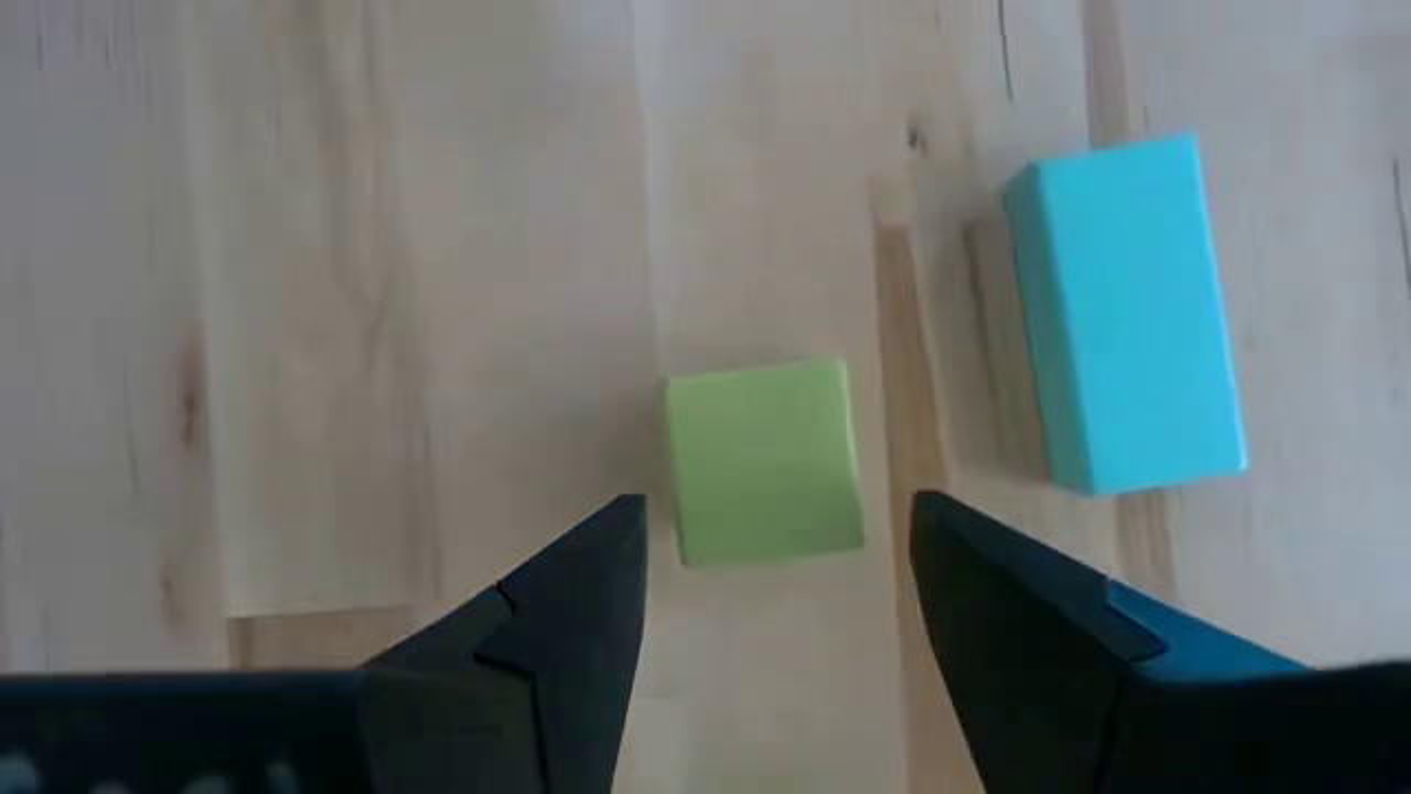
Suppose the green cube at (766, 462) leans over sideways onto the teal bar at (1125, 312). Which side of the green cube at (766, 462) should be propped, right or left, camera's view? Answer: right
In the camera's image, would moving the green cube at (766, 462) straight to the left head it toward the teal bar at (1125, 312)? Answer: no
